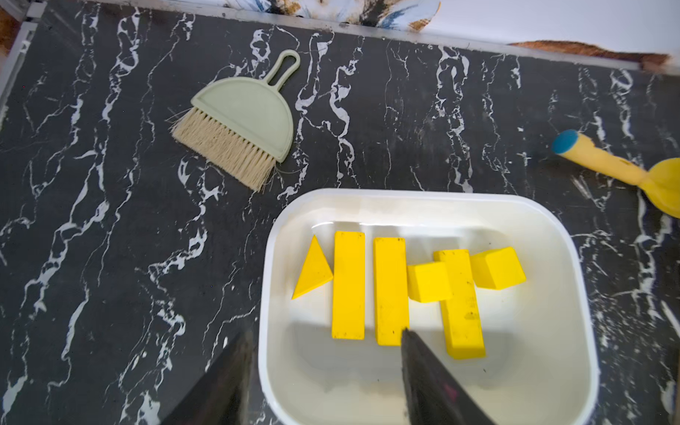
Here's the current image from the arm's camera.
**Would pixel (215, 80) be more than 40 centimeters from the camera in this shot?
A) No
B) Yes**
A

